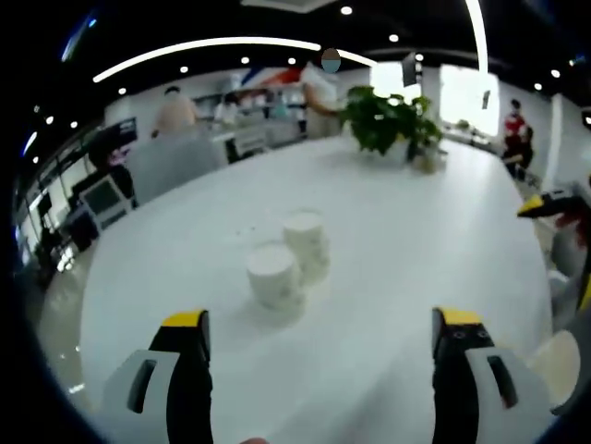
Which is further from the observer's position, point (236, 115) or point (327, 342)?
point (236, 115)

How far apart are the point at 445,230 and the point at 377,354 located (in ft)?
0.946

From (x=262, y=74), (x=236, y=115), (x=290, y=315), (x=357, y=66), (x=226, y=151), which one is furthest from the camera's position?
(x=357, y=66)

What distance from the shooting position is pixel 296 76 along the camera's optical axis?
4.510 m

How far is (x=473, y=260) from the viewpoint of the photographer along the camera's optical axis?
0.264m

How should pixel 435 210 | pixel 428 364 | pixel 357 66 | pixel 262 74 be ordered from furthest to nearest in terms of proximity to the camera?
pixel 357 66 > pixel 262 74 > pixel 435 210 > pixel 428 364

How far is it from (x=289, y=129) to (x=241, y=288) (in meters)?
2.863

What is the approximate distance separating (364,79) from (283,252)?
6.291 meters

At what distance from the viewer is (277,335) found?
20.1 cm

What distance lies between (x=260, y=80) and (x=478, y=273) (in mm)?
5762

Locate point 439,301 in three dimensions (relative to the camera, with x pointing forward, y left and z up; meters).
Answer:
(0.216, -0.165, -0.099)

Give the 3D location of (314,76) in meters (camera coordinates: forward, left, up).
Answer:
(1.198, 0.020, 1.171)

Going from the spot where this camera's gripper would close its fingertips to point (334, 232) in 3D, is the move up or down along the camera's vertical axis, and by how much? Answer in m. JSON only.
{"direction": "up", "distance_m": 0.042}

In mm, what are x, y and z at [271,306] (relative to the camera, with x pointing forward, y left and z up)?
(197, 49, -85)

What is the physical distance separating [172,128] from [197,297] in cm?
225.5

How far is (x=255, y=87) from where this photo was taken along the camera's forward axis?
3.978 metres

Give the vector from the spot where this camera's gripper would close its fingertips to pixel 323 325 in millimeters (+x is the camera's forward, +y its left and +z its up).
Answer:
(87, -10, -63)

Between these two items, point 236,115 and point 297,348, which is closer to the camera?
point 297,348

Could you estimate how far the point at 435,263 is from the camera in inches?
10.82

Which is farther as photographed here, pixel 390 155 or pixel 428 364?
pixel 390 155

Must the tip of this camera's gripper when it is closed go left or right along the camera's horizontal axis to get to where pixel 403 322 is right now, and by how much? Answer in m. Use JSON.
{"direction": "right", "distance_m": 0.106}

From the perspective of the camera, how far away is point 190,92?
9.992 feet

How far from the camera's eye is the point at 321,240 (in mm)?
238

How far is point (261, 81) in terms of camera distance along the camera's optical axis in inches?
158.88

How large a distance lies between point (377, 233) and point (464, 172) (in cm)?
65.4

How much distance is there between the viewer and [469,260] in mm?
266

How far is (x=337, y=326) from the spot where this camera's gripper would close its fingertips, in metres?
0.109
